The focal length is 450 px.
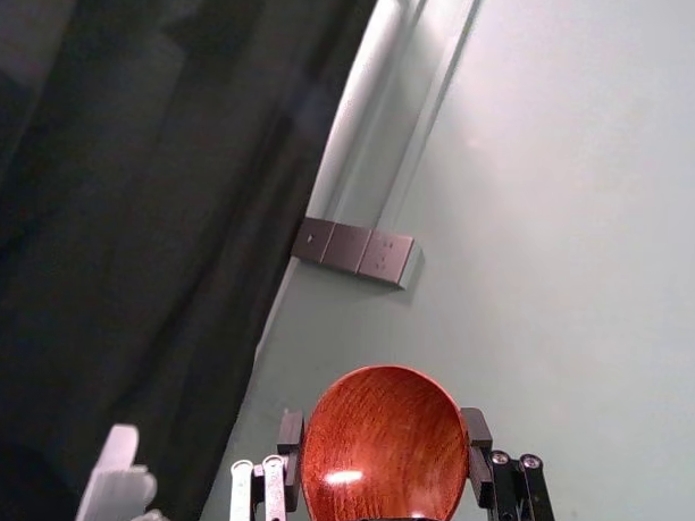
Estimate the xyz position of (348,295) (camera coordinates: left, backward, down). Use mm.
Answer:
(-1, -848, 67)

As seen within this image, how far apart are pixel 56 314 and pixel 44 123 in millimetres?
300

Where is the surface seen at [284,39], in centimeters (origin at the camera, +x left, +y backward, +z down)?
(12.4, -88.0, -43.7)

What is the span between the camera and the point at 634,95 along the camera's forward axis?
2.267 ft

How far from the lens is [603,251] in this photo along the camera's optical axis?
64.5 centimetres

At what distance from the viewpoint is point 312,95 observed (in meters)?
0.94

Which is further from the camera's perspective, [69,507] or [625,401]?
[69,507]

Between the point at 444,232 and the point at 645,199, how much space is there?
30.2 centimetres

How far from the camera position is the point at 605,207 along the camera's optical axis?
662 mm

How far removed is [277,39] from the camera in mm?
872

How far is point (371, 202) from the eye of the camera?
0.89 m

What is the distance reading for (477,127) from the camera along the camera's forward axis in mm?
819

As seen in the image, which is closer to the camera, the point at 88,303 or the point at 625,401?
the point at 625,401

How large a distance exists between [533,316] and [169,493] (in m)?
0.72

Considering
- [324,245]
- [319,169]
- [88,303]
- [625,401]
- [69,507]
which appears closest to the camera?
[625,401]

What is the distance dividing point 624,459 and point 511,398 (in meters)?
0.15

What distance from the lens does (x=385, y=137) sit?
3.037ft

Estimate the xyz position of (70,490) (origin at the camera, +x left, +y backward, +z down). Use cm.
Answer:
(42.8, -68.8, 35.7)

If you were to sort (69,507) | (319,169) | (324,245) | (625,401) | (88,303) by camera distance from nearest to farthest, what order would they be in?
(625,401)
(69,507)
(88,303)
(324,245)
(319,169)

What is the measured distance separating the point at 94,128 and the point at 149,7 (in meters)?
0.22

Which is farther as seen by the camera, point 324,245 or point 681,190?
point 324,245

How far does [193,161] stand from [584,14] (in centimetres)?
74.3

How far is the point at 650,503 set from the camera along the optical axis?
1.746 ft
